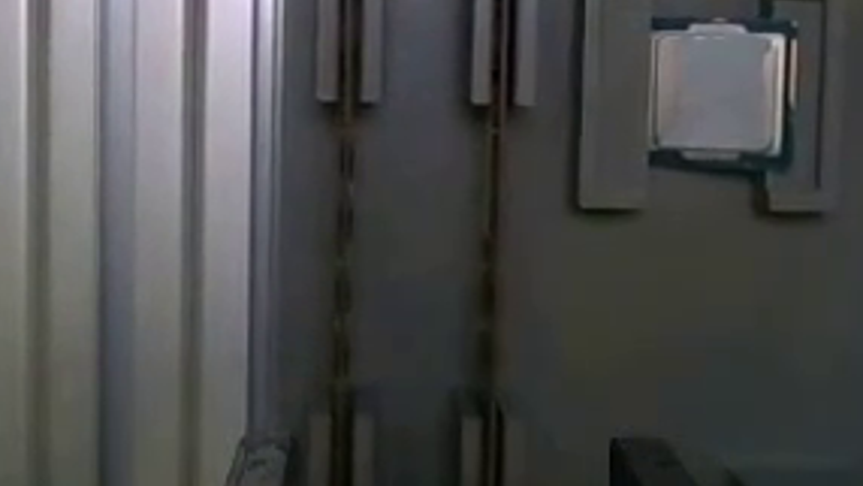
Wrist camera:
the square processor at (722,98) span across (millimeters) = 32
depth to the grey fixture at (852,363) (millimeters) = 304
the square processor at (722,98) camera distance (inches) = 11
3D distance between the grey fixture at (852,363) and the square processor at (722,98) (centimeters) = 8
